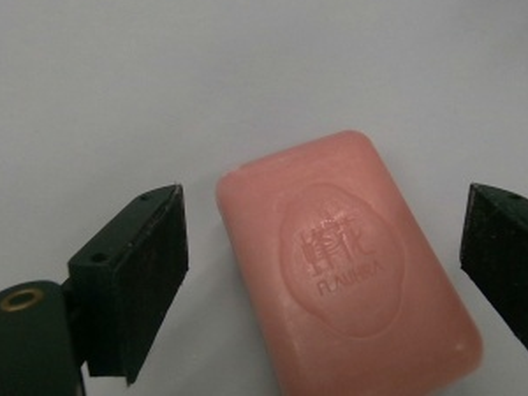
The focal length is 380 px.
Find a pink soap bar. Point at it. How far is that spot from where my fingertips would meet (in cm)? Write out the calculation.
Where the fingertips would meet: at (317, 210), depth ≈ 11.4 cm
Pink soap bar: at (368, 330), depth ≈ 9.5 cm
Ahead = object depth − fingertip depth = 9.5 − 11.4 = -1.9 cm
Right of the fingertips ≈ 1.1 cm
Down from the fingertips ≈ 2.9 cm
Straight-line distance = √(ahead² + right² + down²) = √((-1.9)² + 1.1² + 2.9²) = 3.6 cm
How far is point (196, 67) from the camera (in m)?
0.17
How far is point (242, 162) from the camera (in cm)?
14.7
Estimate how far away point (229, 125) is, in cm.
15.5
